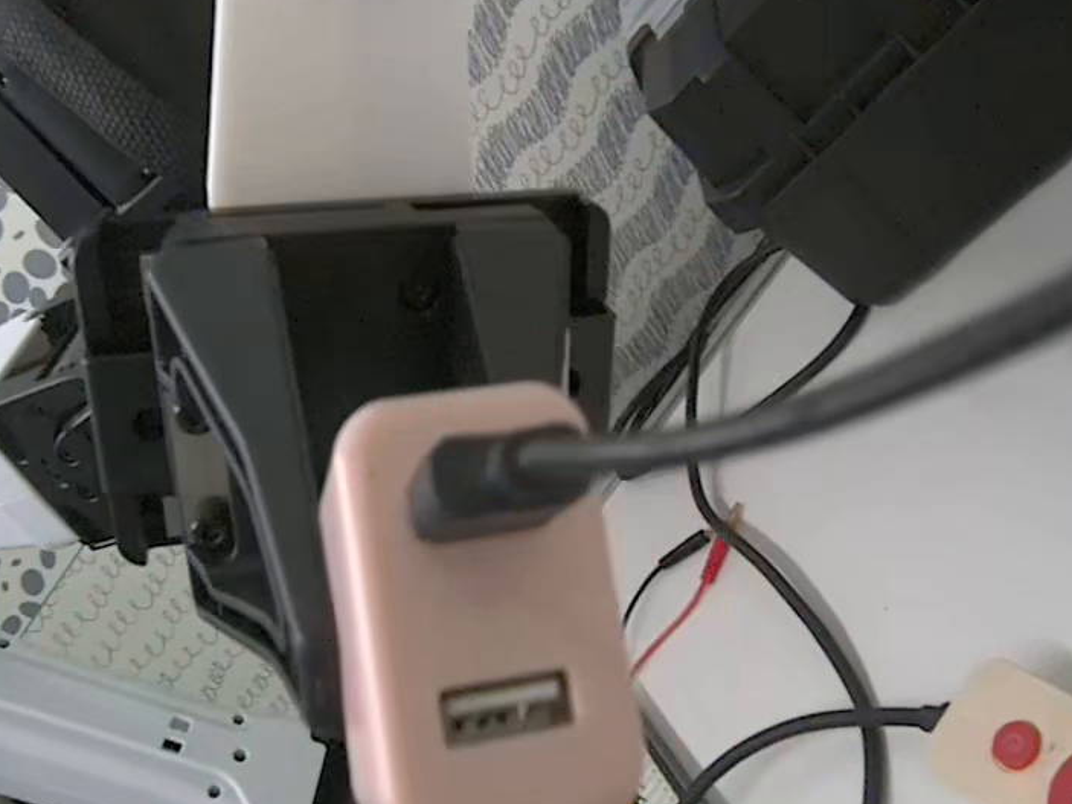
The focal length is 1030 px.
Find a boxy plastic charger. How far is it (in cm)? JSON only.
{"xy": [485, 675], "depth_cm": 9.5}
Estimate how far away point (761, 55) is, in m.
0.472
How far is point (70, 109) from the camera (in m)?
0.253
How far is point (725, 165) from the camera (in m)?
0.506
